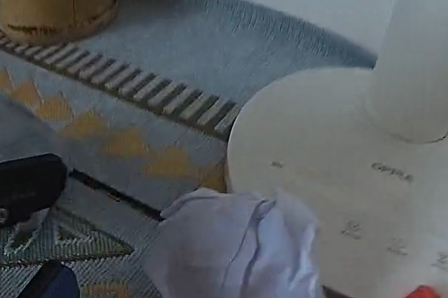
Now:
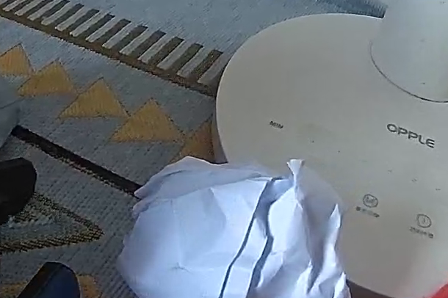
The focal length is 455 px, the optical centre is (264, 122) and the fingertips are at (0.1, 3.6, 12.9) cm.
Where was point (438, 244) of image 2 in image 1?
[412, 262]
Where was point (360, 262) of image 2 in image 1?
[344, 275]
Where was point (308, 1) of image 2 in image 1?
[314, 54]
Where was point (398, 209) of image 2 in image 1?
[378, 233]
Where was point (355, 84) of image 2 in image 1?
[347, 129]
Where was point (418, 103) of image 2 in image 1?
[401, 145]
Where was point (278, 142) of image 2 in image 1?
[279, 179]
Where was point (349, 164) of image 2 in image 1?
[337, 196]
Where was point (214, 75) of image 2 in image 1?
[228, 122]
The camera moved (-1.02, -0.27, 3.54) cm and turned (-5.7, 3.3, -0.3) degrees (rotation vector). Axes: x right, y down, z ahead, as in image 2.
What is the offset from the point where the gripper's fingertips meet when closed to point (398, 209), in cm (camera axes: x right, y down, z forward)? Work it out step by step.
Match in image 1: (378, 233)
Lens distortion: small
Without the rotation = (378, 233) rotated by (5.7, -3.3, 0.3) degrees = (348, 185)
Parallax in x = 348 - 398 = -50 px
Pixels from centre = 348 - 264 = 84 px
Depth = (focal length * move right - pixels from centre * move ahead) / parallax = (455 * (-1.02) - 84 * 3.54) / (-50) = (-464.1 - 297.36) / (-50) = -761.46 / (-50) = 15.2 cm
Right of the camera ≈ 4.7 cm
Down from the camera ≈ 3.1 cm
From the fingertips = (right, down, depth) - fingertips = (4.7, 3.1, 15.2) - (0.1, 3.6, 12.9) = (4.6, -0.5, 2.3) cm
If I closed now, would that point be between the fingertips? no
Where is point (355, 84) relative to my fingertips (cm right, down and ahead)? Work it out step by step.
Match in image 1: (347, 129)
Lens distortion: small
Without the rotation = (347, 129) rotated by (5.7, -3.3, 0.3) degrees = (320, 84)
Parallax in x = 320 - 355 = -35 px
Pixels from centre = 320 - 264 = 56 px
Depth = (focal length * move right - pixels from centre * move ahead) / parallax = (455 * (-1.02) - 56 * 3.54) / (-35) = (-464.1 - 198.24) / (-35) = -662.34 / (-35) = 18.9 cm
Right of the camera = (x - centre x) * depth / focal length = (355 - 264) * 18.9 / 455 = 3.8 cm
Down from the camera = (y - centre y) * depth / focal length = (84 - 122) * 18.9 / 455 = -1.6 cm
From the fingertips = (right, down, depth) - fingertips = (3.8, -1.6, 18.9) - (0.1, 3.6, 12.9) = (3.7, -5.2, 6.0) cm
If I closed now, would that point be between the fingertips? no
